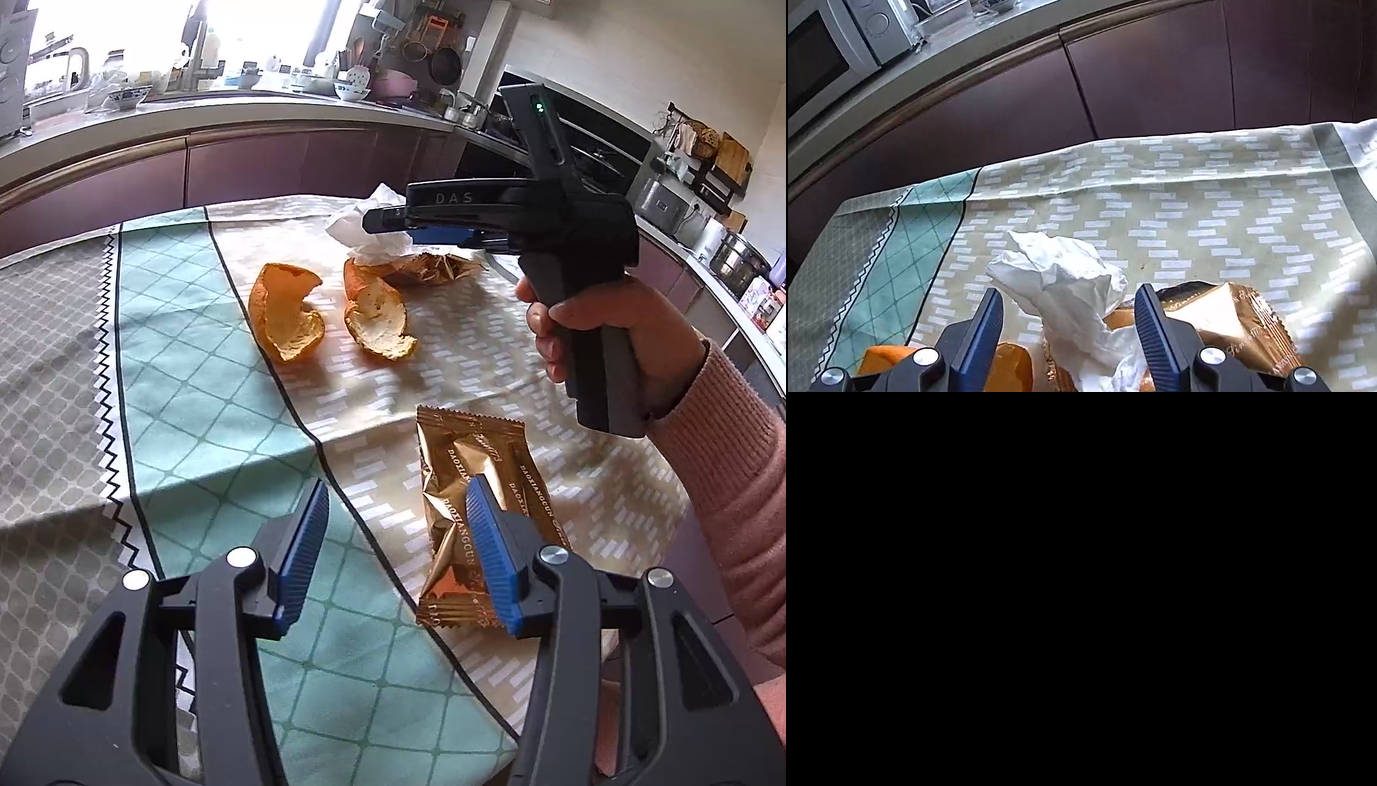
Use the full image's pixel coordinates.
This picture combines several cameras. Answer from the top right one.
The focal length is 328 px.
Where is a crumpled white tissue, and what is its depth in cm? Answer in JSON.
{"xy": [1065, 288], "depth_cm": 12.2}
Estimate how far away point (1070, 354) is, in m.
0.119
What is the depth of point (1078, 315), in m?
0.121
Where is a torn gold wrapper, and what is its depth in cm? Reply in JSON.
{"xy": [1236, 326], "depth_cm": 11.8}
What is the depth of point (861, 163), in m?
0.495
